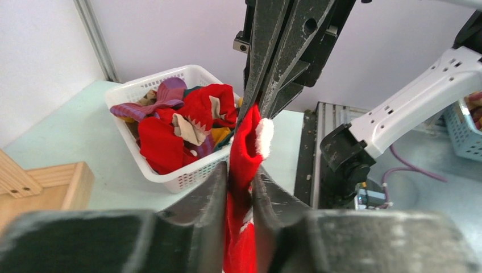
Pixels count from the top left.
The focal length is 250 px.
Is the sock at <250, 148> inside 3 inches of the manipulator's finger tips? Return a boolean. true
